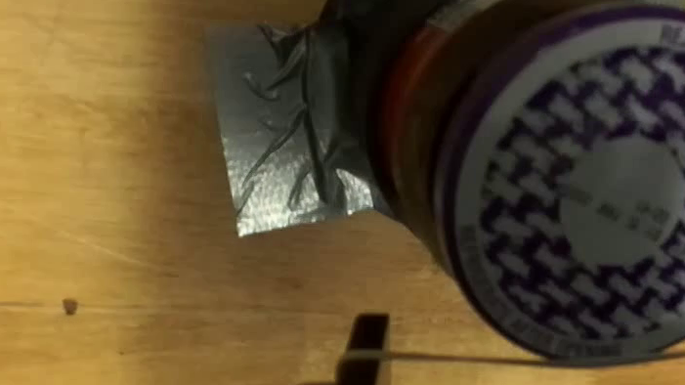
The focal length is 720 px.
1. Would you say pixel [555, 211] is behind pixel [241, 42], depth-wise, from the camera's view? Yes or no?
No.
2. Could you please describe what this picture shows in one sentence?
A jar with a purple and white patterned lid is seen from above on a light wooden surface, with a piece of shiny silver tape beside it and a dark object with a thin cord-like strand near the bottom edge.
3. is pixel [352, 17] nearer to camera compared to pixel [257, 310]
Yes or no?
Yes.
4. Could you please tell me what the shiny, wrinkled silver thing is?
A piece of silver tape
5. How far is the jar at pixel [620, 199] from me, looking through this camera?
I'd say 0.118 meters.
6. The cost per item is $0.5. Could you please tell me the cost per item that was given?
$0.5
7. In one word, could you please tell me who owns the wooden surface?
Unknown
